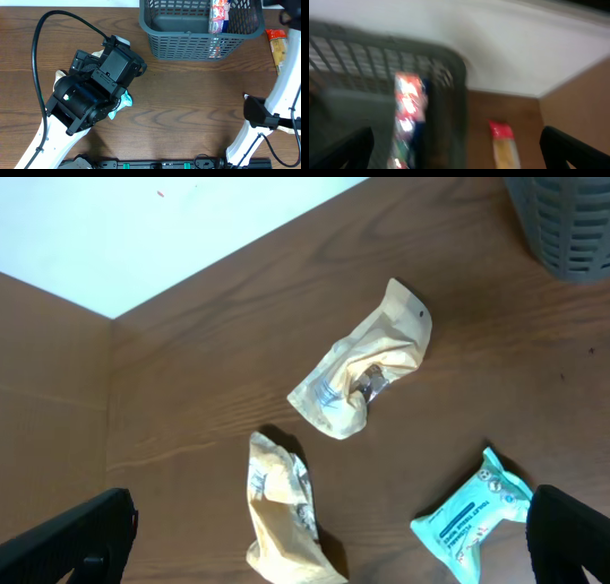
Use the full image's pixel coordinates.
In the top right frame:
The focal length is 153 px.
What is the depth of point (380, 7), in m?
0.315
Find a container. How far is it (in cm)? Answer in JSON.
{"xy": [356, 51], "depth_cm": 31.6}
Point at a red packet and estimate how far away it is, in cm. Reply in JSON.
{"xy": [408, 115], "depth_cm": 36.7}
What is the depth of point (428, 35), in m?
0.383
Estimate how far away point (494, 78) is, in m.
0.564
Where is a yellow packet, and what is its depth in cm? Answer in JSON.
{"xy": [504, 147], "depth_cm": 51.0}
